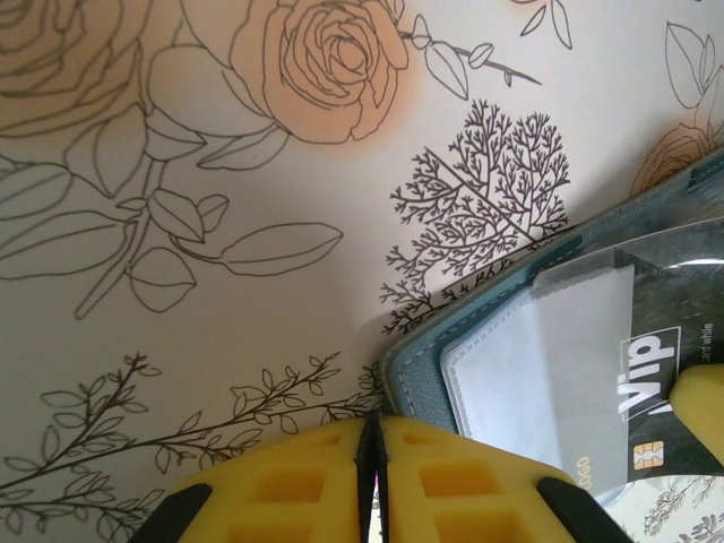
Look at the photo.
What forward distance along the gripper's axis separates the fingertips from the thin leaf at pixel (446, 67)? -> Around 0.6 inches.
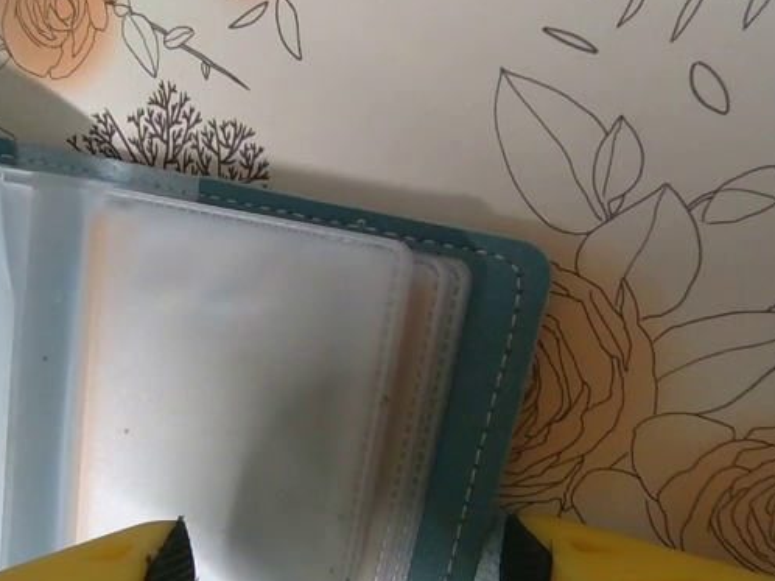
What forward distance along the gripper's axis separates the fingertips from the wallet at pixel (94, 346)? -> Around 0.9 inches.
